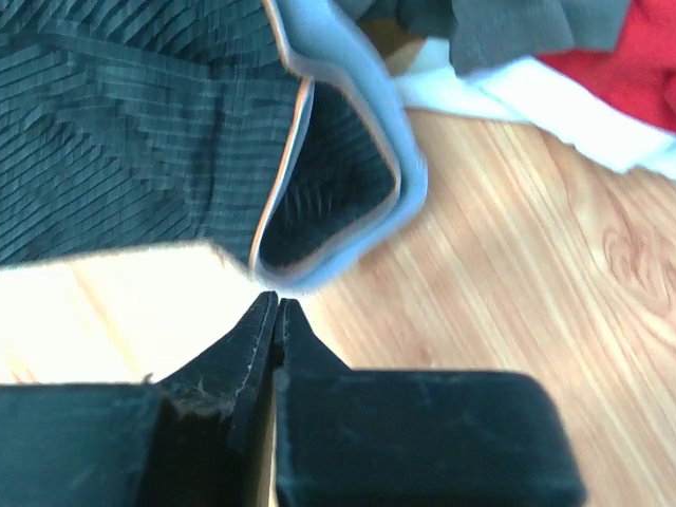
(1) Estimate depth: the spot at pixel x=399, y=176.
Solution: 18.3 cm
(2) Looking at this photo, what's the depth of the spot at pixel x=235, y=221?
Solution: 17.3 cm
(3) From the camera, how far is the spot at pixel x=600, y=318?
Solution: 21.7 cm
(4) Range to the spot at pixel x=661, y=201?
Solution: 20.7 cm
